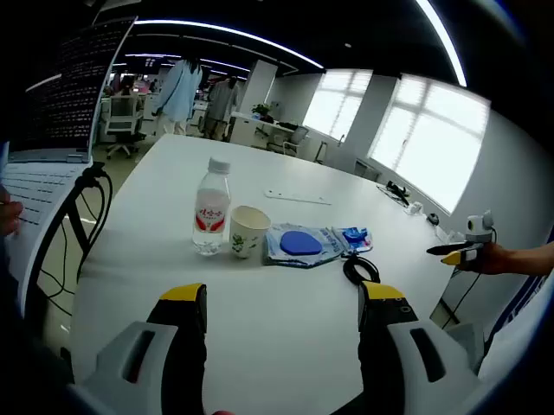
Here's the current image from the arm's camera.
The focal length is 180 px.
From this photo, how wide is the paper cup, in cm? Around 6.2cm
